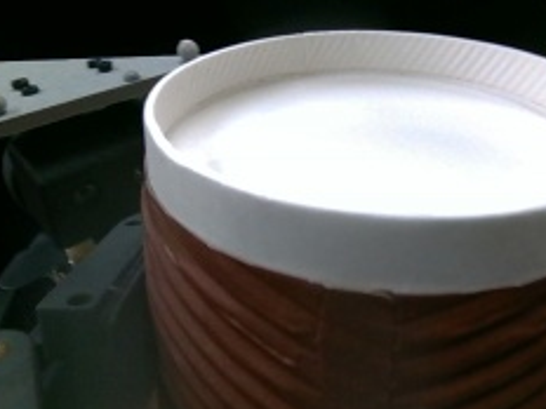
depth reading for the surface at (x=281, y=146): 7.7 centimeters.
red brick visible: Nope.
